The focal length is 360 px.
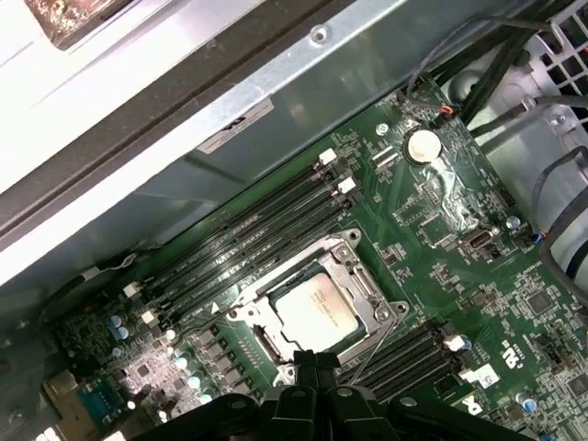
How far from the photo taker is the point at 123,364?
9.69 inches

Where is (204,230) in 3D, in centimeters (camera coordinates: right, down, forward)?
(-5.9, 0.3, 23.8)

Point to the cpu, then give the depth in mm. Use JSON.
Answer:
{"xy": [316, 308], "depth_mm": 228}

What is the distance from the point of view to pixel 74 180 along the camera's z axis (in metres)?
0.089

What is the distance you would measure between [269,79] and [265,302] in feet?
0.547

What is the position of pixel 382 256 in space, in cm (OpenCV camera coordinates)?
(5.7, 2.0, 23.3)

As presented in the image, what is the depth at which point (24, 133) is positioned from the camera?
0.873 ft

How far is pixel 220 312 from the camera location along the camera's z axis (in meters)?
0.240

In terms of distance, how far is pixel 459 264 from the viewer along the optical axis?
0.230 m

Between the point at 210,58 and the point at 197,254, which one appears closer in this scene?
the point at 210,58

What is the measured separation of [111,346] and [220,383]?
0.079 metres

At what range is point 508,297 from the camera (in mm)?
229

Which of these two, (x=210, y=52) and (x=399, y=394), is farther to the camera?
(x=399, y=394)

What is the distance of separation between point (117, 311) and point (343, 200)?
169 mm

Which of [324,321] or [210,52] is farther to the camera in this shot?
[324,321]

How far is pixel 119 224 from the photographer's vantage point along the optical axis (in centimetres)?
16.3

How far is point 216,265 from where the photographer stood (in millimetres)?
238

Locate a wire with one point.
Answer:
(367,364)

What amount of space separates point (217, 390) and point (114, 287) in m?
0.099
